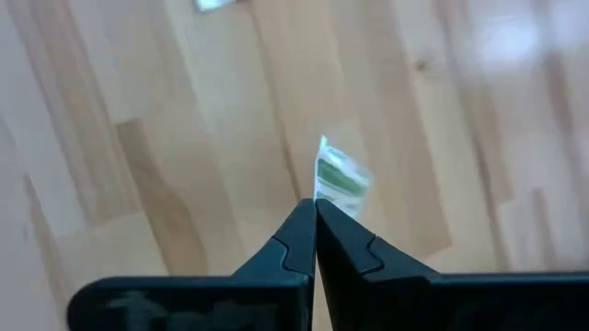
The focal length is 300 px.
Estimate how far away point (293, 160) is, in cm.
17.7
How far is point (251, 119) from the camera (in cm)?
17.1
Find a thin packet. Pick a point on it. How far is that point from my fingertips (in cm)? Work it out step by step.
Where the fingertips would meet: at (322, 213), depth ≈ 10.9 cm
Thin packet: at (344, 178), depth ≈ 18.5 cm
Ahead = object depth − fingertip depth = 18.5 − 10.9 = 7.6 cm
Right of the fingertips ≈ 2.1 cm
Down from the fingertips ≈ -0.9 cm
Total distance = √(ahead² + right² + down²) = √(7.6² + 2.1² + (-0.9)²) = 7.9 cm
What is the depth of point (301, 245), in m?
0.070
